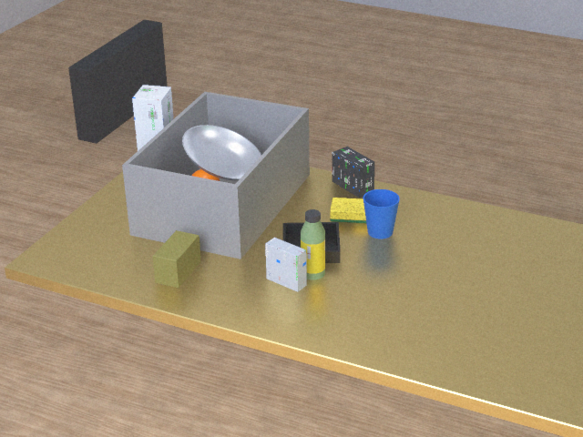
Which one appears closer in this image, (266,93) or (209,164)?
(209,164)

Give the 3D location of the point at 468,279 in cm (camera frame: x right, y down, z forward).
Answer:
(35.1, 12.0, 219.0)

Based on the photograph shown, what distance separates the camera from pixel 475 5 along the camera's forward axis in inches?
204.59

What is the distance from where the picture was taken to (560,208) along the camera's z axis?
12.349 ft

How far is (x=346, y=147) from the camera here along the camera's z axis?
2509 millimetres

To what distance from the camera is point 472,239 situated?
2.31m

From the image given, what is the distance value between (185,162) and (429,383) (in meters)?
0.87

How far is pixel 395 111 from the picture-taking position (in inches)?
174.53

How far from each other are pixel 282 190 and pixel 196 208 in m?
0.25

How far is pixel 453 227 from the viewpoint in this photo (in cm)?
235.7

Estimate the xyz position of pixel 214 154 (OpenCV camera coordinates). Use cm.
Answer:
(-16.9, -14.1, 242.8)

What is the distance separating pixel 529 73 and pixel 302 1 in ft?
4.37

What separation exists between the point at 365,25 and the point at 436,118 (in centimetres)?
103.6

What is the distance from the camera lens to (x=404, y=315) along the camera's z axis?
82.30 inches

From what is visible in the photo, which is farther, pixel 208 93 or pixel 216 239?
pixel 208 93

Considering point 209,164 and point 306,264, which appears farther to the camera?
point 209,164

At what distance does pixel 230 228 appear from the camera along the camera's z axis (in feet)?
7.34

